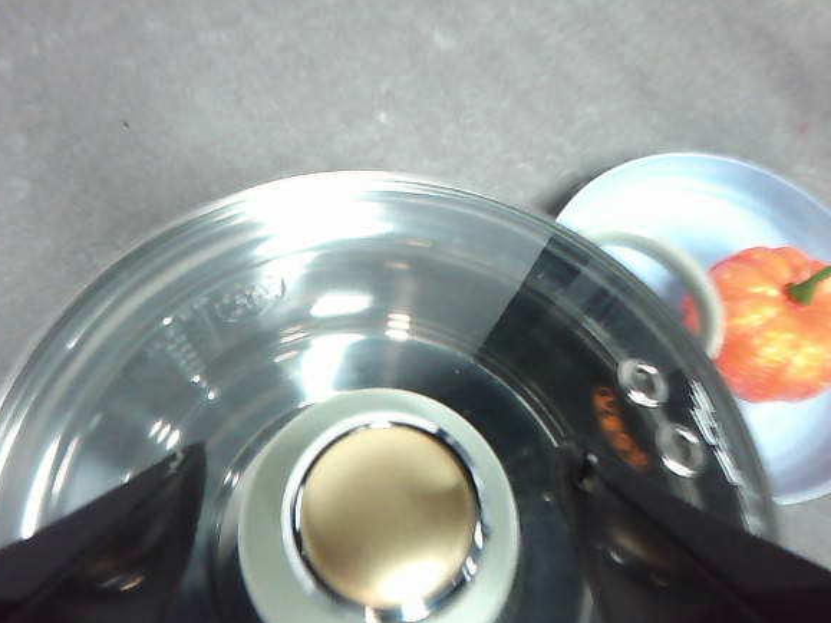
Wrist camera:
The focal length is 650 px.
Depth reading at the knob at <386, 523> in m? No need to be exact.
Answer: About 0.14 metres.
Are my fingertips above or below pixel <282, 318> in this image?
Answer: Below.
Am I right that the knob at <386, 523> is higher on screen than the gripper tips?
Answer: No.
